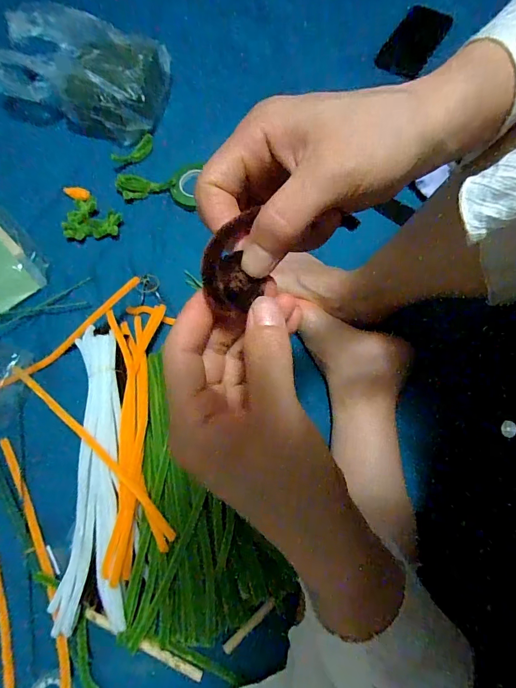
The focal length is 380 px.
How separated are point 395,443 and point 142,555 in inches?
11.58

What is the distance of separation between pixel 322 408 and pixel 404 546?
163mm

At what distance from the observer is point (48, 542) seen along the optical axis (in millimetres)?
411

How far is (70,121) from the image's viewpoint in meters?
0.572

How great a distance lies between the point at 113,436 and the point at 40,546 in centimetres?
14.1

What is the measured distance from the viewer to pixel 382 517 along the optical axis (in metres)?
0.389

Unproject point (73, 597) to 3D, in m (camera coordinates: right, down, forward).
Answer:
(-0.171, 0.235, 0.354)

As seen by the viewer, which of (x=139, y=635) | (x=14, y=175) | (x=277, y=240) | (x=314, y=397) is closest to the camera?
(x=277, y=240)

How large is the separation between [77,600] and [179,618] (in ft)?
0.314

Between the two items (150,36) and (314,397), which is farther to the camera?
(150,36)

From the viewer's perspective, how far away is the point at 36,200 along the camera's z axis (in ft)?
1.786

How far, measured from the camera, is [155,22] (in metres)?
0.553

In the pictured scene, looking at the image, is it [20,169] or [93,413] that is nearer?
[93,413]

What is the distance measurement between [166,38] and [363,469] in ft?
2.191

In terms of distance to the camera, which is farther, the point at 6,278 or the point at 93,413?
the point at 6,278

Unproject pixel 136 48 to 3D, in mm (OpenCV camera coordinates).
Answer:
(-187, -453, 584)

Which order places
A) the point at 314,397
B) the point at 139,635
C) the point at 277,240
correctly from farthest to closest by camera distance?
the point at 314,397 > the point at 139,635 > the point at 277,240

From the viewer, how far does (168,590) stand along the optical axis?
360mm

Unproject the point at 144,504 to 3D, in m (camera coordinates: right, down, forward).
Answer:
(-0.113, 0.160, 0.380)

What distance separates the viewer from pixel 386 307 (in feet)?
1.488

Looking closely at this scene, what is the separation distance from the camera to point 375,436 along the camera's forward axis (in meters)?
0.442

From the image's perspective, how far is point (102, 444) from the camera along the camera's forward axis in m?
0.402

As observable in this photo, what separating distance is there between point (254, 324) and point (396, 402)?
34.2 centimetres
